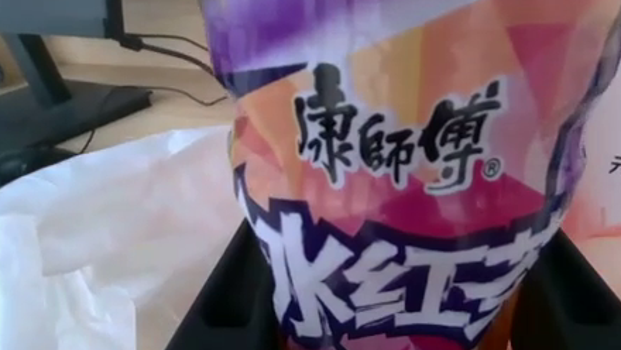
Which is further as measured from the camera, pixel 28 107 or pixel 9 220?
pixel 28 107

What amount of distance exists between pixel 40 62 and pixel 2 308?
521 mm

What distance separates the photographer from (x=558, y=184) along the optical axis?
0.065 metres

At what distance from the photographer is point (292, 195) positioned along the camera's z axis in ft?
0.215

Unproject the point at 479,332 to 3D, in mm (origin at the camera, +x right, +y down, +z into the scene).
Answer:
(29, 27, 75)

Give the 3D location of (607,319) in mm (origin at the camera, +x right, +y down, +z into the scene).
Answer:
(52, 25, 74)

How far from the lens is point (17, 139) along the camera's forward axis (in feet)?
1.649

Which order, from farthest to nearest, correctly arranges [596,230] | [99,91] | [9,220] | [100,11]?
[99,91] > [100,11] > [9,220] > [596,230]

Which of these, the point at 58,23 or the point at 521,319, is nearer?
the point at 521,319

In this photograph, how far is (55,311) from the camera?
0.497ft

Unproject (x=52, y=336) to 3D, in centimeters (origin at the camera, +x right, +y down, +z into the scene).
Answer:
(-7.3, 4.7, 13.9)

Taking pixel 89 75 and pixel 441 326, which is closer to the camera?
pixel 441 326

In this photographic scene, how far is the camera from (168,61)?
2.266 ft

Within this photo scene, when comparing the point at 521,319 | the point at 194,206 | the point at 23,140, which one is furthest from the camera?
the point at 23,140

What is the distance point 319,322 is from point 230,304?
0.021 metres

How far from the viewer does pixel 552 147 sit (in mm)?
61

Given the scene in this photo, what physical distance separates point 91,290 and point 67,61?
707mm

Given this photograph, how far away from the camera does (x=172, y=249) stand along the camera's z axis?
23.3 centimetres

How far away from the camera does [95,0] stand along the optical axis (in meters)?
0.393

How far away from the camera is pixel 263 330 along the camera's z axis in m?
0.080

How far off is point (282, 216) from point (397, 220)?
17 millimetres
